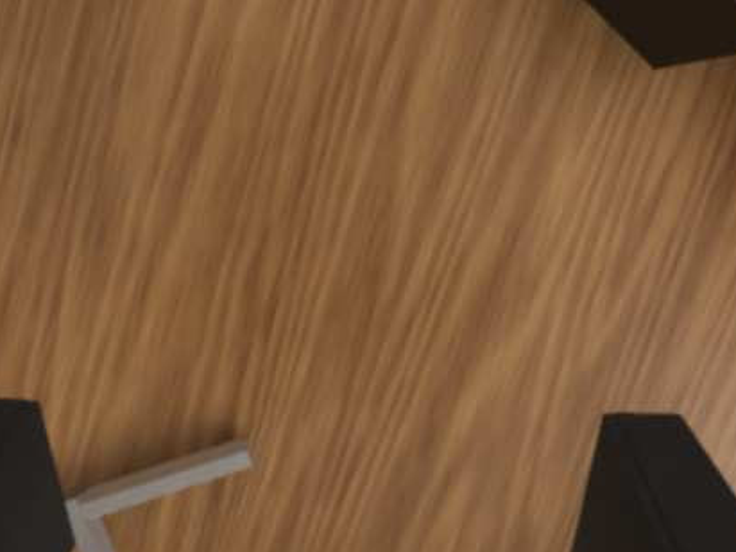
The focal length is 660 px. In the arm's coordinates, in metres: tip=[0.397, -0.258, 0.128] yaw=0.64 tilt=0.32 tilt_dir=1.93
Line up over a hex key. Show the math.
Hex key: at (144, 490)
Where the gripper would land: (319, 365)
Gap right in the picture ≈ -0.029 m
Gap up in the picture ≈ -0.020 m
Picture right, in the arm's axes = (cos(yaw), sin(yaw)) = (cos(0.64), sin(0.64)) = (0.802, 0.597)
Picture up, in the arm's axes = (-sin(yaw), cos(yaw)) = (-0.597, 0.802)
Move = gap right · picture right + gap up · picture up = -0.029 · (0.802, 0.597) + (-0.020) · (-0.597, 0.802) = (-0.011, -0.033) m
Target = tip + move = (0.397, -0.258) + (-0.011, -0.033) = (0.386, -0.291) m
Length of the move = √((-0.011)² + (-0.033)²) = 0.035 m
Lined up already (within 0.02 m)? 0.035 ≥ 0.02, so no
